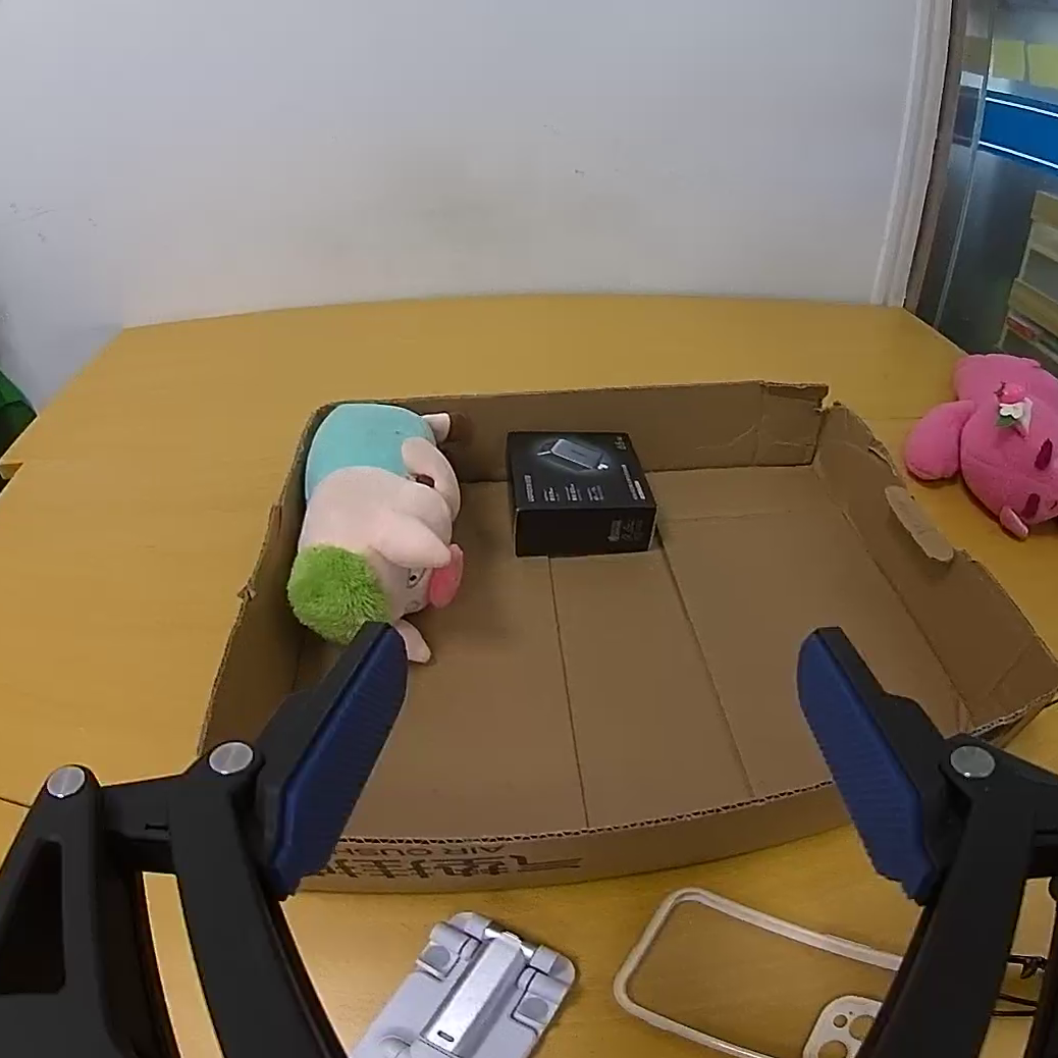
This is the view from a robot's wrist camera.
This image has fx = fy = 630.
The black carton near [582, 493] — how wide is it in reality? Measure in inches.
4.0 in
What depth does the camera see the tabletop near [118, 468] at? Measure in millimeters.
493 mm
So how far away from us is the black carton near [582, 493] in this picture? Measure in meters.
0.440 m
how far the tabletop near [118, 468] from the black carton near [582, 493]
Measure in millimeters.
472 mm
